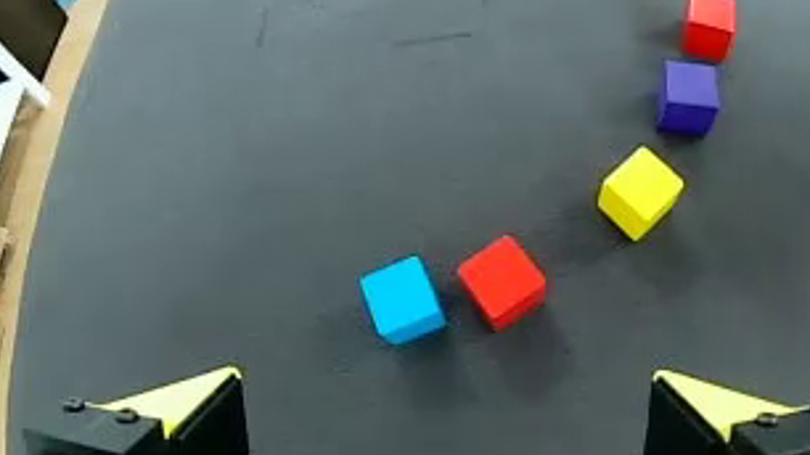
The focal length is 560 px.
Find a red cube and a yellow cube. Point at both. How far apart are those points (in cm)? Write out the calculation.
Red cube: pixel (504, 281), depth: about 25.1 cm
Yellow cube: pixel (639, 191), depth: about 26.1 cm
Gap in the image plane: about 7.9 cm
Depth gap = 26.1 - 25.1 = 1.0 cm
Total distance = sqrt(gap in the image plane^2 + depth gap^2) = sqrt(7.9^2 + 1.0^2) = 8.0 cm
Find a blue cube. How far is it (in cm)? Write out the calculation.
Position in the image: (403, 302)
Edge pixels: (388, 264), (415, 336)
Size in pixels = sqrt((415 - 388)^2 + (336 - 264)^2) = 77 px
Real size: about 3.6 cm
Depth = focal length * real size / size in pixels = 560 * 3.6 / 77 = 26.2 cm
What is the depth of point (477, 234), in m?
0.295
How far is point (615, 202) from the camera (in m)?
0.271
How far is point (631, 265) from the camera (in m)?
0.275
